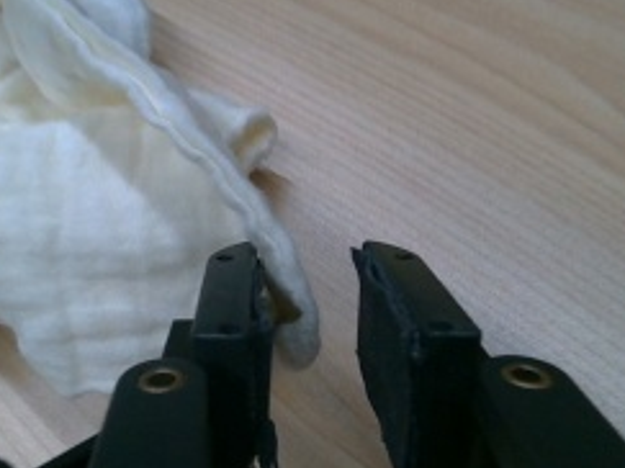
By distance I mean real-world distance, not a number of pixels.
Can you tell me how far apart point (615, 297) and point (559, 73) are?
0.068 meters

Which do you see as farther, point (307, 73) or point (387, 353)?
point (307, 73)

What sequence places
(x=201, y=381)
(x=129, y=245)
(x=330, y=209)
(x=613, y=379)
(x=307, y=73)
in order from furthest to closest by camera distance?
1. (x=307, y=73)
2. (x=330, y=209)
3. (x=613, y=379)
4. (x=129, y=245)
5. (x=201, y=381)

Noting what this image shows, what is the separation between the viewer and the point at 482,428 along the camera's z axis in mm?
68

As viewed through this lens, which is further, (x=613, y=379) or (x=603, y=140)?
(x=603, y=140)

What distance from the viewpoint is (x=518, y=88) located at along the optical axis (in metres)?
0.165

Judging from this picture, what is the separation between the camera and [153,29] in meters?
0.193

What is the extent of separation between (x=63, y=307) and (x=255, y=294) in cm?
4.2

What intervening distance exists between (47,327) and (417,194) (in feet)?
0.319

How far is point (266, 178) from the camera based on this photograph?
0.159 m

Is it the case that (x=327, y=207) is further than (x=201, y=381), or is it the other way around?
(x=327, y=207)

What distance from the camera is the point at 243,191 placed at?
0.325 ft

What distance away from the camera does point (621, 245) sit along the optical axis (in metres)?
0.140

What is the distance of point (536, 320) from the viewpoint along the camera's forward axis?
13.3 centimetres

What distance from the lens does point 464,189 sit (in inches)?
5.97

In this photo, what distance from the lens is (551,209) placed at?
14.6 centimetres

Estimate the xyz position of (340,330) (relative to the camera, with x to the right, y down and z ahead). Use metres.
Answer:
(0.007, 0.023, 0.136)

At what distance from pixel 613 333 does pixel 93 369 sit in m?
0.113

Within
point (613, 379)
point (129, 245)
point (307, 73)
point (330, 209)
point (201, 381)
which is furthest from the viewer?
point (307, 73)

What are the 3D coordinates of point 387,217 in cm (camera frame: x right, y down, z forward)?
(1.9, -0.4, 15.0)

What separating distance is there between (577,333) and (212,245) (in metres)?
0.086

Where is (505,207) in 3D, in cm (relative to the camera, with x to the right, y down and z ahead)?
(4.9, -0.7, 14.8)

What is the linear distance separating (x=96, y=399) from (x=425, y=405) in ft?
0.301
